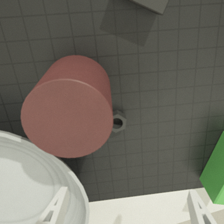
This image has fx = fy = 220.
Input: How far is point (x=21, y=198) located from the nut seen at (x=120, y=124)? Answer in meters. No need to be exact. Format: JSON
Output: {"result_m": 0.13}
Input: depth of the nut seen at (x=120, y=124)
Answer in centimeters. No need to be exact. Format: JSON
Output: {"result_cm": 20}
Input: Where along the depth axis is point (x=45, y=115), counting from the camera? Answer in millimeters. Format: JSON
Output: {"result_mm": 130}
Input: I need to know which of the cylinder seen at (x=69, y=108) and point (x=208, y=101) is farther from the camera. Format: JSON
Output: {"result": "point (x=208, y=101)"}
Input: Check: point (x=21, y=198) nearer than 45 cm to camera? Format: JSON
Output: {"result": true}
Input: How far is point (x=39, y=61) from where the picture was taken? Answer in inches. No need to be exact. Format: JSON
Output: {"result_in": 7}
